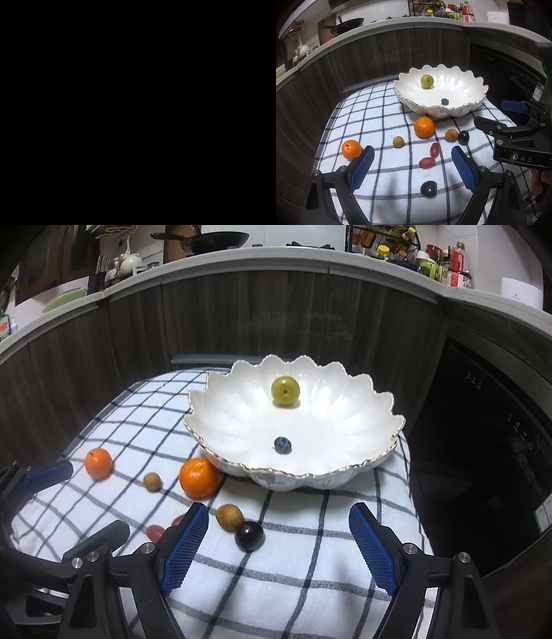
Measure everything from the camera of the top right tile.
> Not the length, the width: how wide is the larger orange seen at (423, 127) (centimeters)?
4
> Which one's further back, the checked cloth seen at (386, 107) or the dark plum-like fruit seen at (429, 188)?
checked cloth
